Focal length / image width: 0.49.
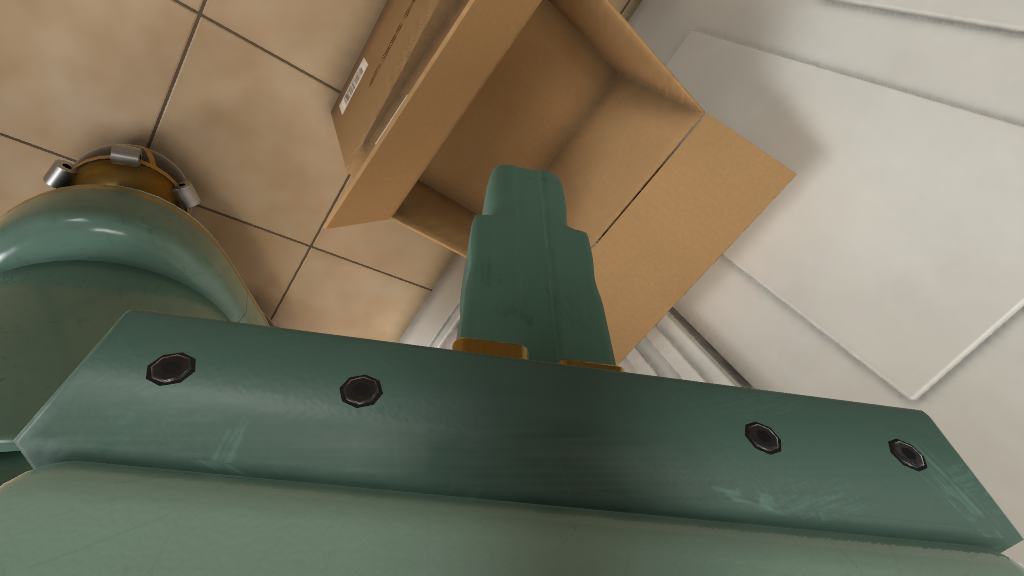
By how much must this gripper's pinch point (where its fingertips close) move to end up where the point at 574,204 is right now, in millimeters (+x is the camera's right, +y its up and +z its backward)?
(85, 90, -567)

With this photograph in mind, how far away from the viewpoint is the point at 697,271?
0.604 meters

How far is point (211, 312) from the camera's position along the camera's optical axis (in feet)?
2.416

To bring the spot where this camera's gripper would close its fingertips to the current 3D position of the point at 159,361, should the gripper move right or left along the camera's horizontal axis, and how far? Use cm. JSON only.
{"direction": "left", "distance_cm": 4.2}

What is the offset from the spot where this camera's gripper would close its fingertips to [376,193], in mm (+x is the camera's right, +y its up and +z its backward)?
(-124, 58, -309)

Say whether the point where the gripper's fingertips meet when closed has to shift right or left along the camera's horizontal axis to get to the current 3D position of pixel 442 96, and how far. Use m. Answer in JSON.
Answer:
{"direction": "left", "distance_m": 0.061}

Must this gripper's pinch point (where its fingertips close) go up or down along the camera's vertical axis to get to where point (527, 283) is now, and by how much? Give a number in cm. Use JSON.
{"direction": "down", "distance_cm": 2.5}

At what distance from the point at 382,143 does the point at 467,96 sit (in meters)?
0.123

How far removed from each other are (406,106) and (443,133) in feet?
0.359

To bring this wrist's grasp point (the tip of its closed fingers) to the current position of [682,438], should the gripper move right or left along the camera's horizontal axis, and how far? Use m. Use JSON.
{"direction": "right", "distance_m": 0.018}

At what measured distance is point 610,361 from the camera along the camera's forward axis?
0.090 metres

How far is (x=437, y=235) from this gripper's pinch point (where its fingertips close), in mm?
449

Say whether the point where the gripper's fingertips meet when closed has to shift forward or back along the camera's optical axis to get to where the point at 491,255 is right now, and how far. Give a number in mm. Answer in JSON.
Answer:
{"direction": "back", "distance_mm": 43}

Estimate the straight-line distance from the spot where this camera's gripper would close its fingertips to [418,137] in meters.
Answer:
0.330

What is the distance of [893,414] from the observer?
7.4cm

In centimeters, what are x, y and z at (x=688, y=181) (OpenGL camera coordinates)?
(21.0, 12.7, -61.2)

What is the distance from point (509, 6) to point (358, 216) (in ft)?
0.716

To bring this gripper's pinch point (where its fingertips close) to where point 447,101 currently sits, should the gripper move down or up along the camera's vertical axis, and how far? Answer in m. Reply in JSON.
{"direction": "up", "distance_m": 0.137}

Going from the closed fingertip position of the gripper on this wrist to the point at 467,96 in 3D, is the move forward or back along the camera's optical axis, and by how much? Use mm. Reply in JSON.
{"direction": "forward", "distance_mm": 332}

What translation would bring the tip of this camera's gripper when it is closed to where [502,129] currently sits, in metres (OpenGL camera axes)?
(-0.016, 0.202, -0.590)
